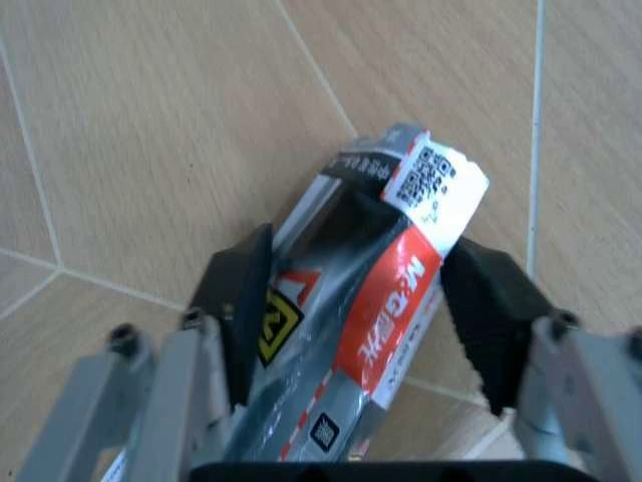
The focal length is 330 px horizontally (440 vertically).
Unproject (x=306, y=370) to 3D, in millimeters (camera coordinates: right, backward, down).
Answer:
(-4, -106, 32)

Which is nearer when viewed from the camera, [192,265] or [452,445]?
[452,445]

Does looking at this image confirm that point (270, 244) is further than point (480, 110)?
No

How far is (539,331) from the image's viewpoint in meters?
0.082

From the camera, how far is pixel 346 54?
6.57 inches

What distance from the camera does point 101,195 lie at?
0.538ft

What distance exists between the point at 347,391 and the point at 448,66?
0.128m

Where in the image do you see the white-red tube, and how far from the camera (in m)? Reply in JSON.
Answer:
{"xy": [351, 301], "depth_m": 0.108}

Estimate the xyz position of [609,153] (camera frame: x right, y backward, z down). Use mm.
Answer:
(130, -143, -30)

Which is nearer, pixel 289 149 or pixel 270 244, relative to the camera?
pixel 270 244

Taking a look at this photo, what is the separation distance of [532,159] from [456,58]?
0.168 feet

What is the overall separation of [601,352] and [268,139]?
13.8 centimetres

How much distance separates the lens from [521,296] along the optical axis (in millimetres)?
93

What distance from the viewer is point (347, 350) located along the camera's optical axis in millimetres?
106

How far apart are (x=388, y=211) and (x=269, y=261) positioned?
47 millimetres

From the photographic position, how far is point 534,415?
0.280ft

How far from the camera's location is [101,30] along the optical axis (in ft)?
0.611

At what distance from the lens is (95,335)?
0.490 feet
